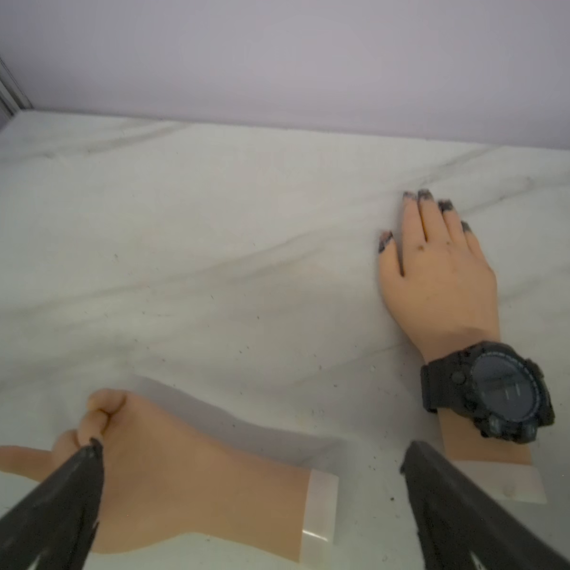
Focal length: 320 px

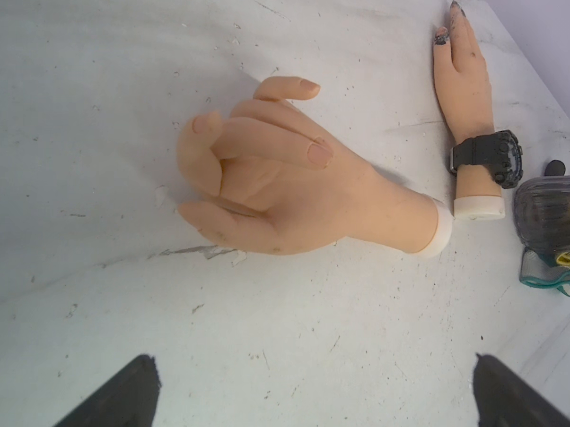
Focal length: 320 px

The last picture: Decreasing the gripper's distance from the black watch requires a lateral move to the right.
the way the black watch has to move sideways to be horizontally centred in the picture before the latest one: left.
